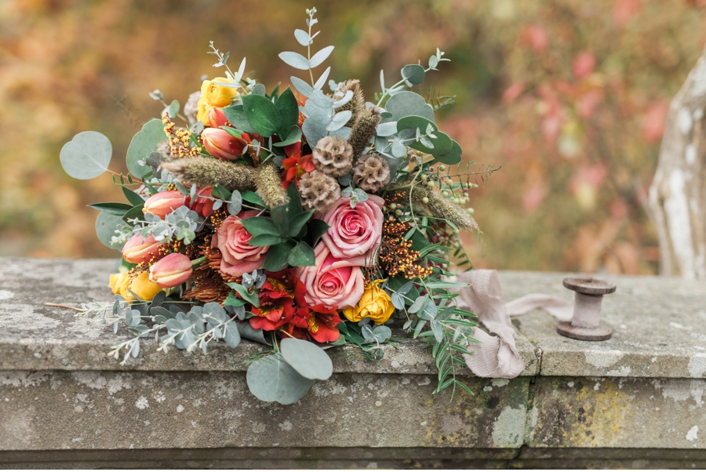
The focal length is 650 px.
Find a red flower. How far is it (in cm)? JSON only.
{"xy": [293, 310], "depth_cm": 57.2}
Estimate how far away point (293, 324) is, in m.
0.58
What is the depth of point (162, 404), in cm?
59.9
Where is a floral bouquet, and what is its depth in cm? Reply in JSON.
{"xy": [289, 222], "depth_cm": 54.8}
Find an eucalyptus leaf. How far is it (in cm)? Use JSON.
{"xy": [276, 380], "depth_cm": 55.5}
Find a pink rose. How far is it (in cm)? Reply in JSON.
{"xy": [332, 279], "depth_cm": 56.8}
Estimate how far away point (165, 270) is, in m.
0.57
